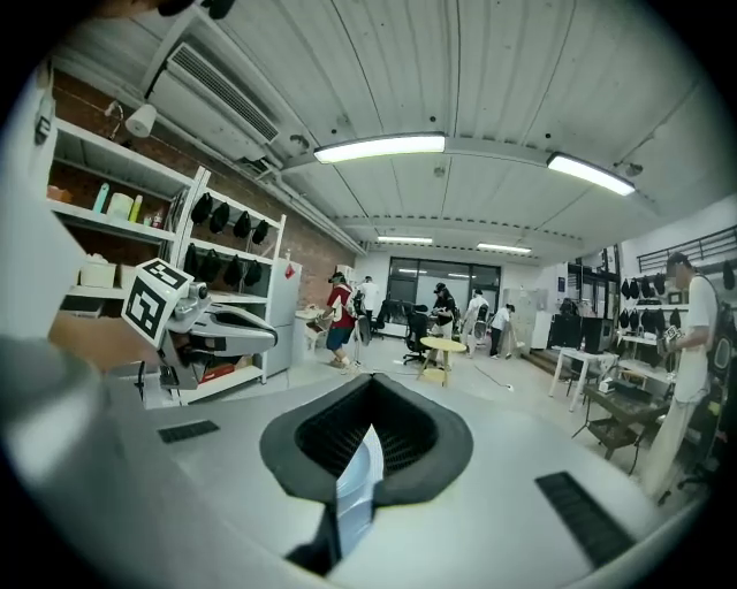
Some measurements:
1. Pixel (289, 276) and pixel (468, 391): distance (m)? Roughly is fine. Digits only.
2.9
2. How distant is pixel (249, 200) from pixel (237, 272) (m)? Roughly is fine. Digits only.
1.3
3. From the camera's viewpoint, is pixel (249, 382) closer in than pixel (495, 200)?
yes
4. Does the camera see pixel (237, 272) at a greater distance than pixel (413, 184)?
no
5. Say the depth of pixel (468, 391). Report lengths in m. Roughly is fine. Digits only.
2.1
